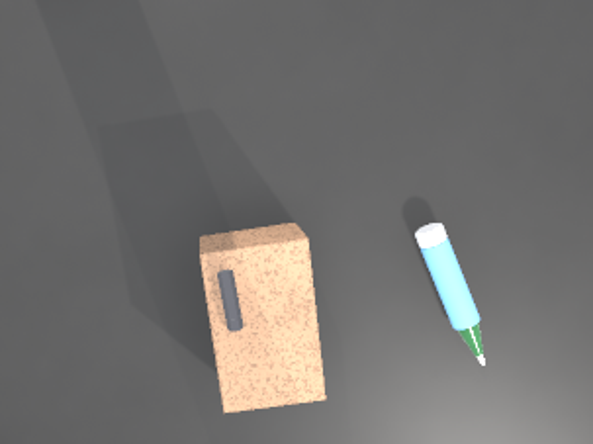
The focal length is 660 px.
[INFO] farther item, pixel x=523, y=81 vs the box at pixel x=269, y=317: Pixel x=523, y=81.
[INFO] measured depth of the marker at pixel x=451, y=284: 46 cm.
[INFO] pixel x=210, y=251 distance to camera: 39 cm.
[INFO] distance pixel x=149, y=231 to the marker at pixel x=451, y=284: 20 cm.
[INFO] depth at pixel x=149, y=231: 44 cm.
